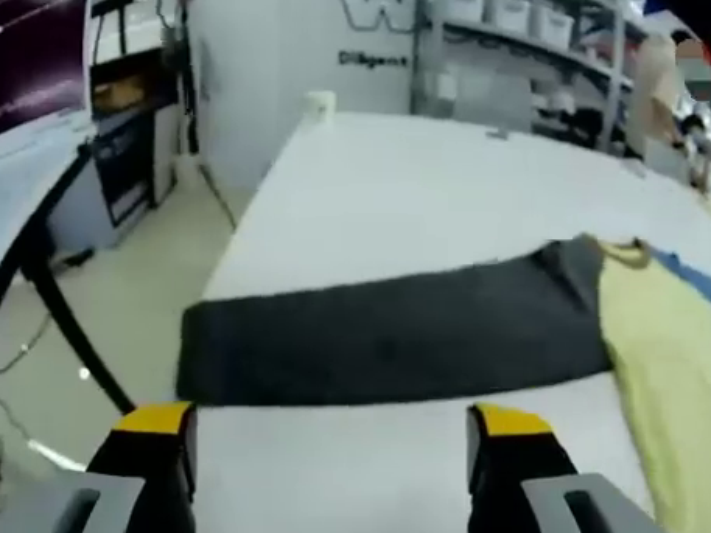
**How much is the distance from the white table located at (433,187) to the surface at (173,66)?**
about 2187 mm

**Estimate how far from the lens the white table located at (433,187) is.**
about 446 mm

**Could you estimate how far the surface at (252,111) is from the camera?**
about 2149 mm

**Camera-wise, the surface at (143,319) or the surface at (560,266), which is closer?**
the surface at (560,266)

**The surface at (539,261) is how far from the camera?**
about 298 mm

